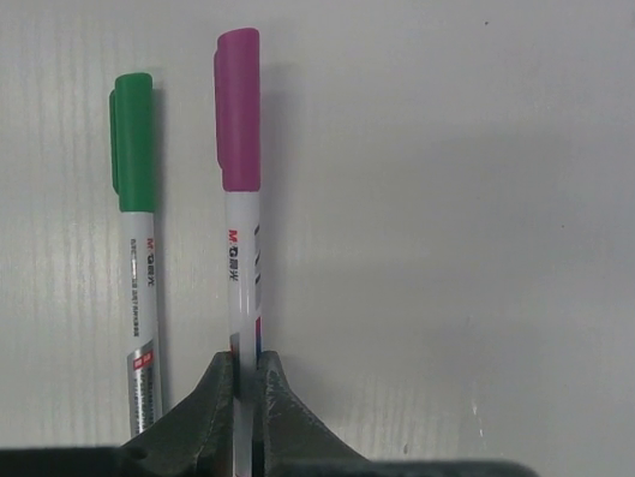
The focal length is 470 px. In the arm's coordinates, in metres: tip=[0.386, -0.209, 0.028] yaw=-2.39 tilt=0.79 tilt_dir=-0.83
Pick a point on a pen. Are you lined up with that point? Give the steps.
Pen: pixel (238, 75)
Going straight down, the gripper lands at: (250, 355)
Gap right in the image ≈ -0.002 m
Gap up in the image ≈ 0.080 m
Image right, in the arm's axes = (cos(yaw), sin(yaw)) = (cos(-2.39), sin(-2.39)) = (-0.731, -0.683)
Image up, in the arm's axes = (-sin(yaw), cos(yaw)) = (0.683, -0.731)
Move = gap right · image right + gap up · image up = -0.002 · (-0.731, -0.683) + 0.080 · (0.683, -0.731) = (0.056, -0.057) m
Goal = tip + move = (0.386, -0.209) + (0.056, -0.057) = (0.442, -0.266) m
Distance to move = √(0.056² + (-0.057)²) = 0.080 m
Lined up (within 0.02 m)? 0.080 ≥ 0.02, so no
